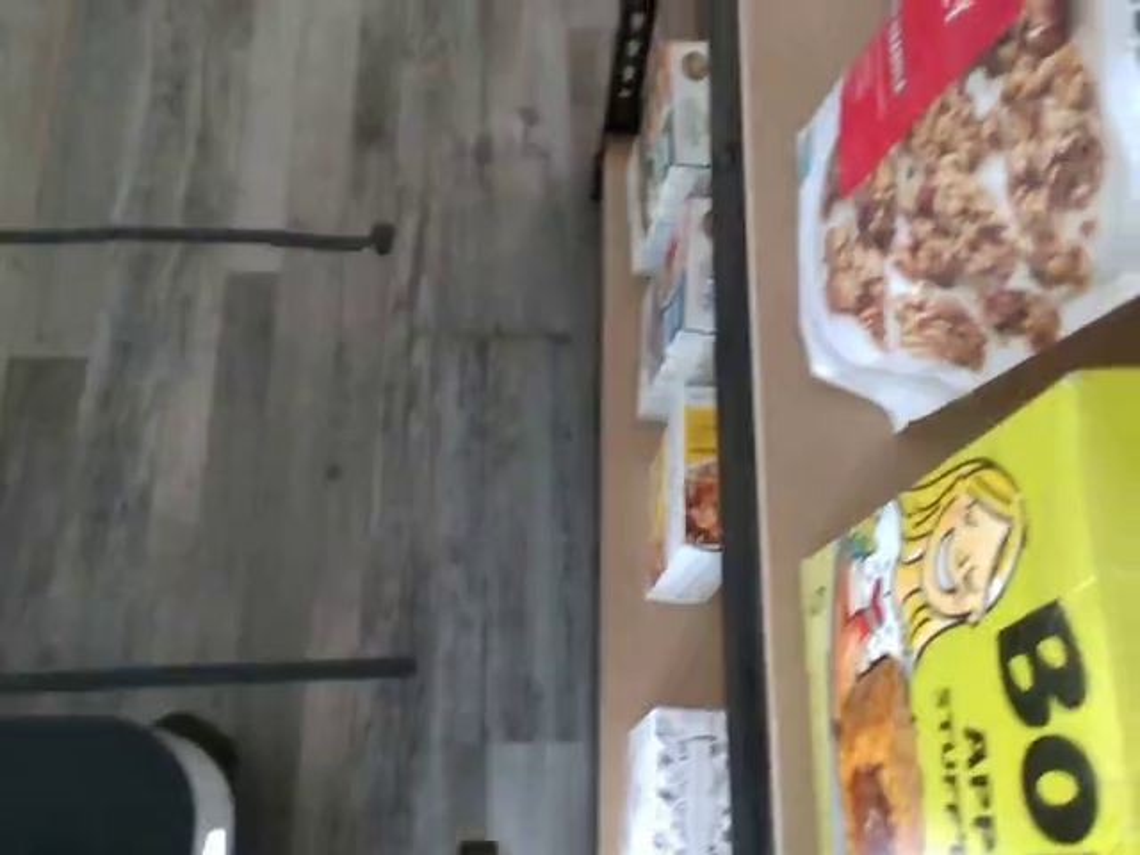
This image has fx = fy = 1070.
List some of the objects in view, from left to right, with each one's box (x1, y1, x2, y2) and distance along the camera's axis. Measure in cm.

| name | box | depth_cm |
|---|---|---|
| small white box | [623, 707, 732, 855] | 76.1 |
| small white box | [625, 139, 652, 276] | 108.7 |
| small white box | [632, 41, 711, 273] | 89.9 |
| small white box | [638, 281, 679, 422] | 96.4 |
| small white box | [647, 387, 721, 604] | 86.8 |
| small white box | [663, 198, 716, 385] | 86.3 |
| granola bag | [798, 0, 1140, 429] | 27.6 |
| yellow food box | [802, 369, 1140, 855] | 22.1 |

